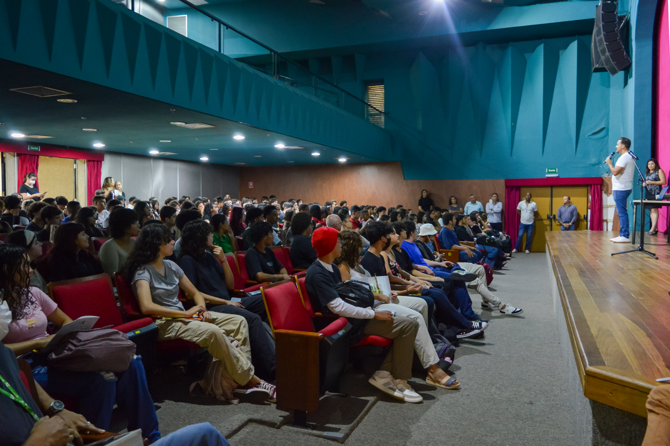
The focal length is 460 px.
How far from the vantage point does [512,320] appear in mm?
5348

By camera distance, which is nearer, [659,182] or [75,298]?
[75,298]

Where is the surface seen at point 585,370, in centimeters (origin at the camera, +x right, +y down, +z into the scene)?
(110, 65, 202)

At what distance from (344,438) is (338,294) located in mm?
934

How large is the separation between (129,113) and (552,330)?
6118mm

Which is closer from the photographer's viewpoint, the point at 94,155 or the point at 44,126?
the point at 44,126

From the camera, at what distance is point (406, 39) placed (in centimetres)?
1333

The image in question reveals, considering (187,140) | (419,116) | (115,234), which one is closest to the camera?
(115,234)

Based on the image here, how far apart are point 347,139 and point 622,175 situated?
22.5 feet

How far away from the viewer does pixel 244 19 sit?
47.8 feet

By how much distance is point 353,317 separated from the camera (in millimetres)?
3133

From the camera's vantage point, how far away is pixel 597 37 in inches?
393

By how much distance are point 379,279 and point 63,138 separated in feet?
28.5

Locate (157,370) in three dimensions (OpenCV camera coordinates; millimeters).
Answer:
(-1375, 1144, 3551)

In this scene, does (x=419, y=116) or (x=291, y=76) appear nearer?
(x=291, y=76)

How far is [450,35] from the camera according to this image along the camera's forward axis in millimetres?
13086

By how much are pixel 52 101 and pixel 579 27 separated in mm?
12564

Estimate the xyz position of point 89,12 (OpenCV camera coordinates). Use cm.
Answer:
(-242, -208, 450)

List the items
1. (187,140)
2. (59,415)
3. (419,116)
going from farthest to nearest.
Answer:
(419,116), (187,140), (59,415)

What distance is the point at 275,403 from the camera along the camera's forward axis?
118 inches

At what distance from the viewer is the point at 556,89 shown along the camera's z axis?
1302 cm

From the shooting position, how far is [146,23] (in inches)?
209

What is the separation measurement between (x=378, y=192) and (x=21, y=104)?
1110cm
